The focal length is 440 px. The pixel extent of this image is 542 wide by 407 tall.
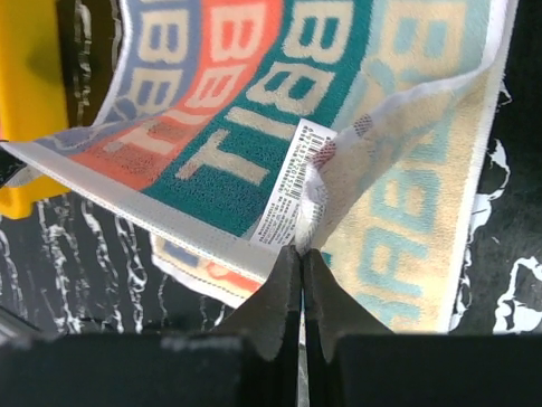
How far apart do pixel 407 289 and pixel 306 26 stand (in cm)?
16.1

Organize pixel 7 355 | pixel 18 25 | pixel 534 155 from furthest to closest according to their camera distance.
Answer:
pixel 18 25 > pixel 534 155 > pixel 7 355

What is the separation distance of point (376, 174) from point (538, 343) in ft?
0.53

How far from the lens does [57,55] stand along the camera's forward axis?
411 mm

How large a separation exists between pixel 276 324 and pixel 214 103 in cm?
19.7

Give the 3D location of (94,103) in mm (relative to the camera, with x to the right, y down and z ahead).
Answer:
(-156, -89, 401)

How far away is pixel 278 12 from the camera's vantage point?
0.822 feet

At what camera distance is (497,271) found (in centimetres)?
21.9

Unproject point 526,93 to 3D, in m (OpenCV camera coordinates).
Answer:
(0.119, -0.051, 0.193)

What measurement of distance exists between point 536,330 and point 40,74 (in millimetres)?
426

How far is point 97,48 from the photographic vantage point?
381mm

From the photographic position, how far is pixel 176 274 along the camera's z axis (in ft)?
1.26

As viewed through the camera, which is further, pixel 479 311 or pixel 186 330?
pixel 186 330

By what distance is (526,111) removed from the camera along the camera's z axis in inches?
7.66

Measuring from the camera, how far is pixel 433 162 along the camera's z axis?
0.741 ft

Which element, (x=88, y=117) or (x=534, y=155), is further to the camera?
(x=88, y=117)

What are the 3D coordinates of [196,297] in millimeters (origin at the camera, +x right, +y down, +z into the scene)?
(-63, 80, 378)

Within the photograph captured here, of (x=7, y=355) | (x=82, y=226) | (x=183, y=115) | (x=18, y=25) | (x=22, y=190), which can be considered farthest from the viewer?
(x=82, y=226)

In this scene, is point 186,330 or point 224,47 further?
point 186,330

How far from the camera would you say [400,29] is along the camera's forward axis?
215 millimetres

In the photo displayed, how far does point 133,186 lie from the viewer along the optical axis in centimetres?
20.9

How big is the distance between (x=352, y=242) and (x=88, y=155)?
156 mm

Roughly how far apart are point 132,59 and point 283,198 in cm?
18.0
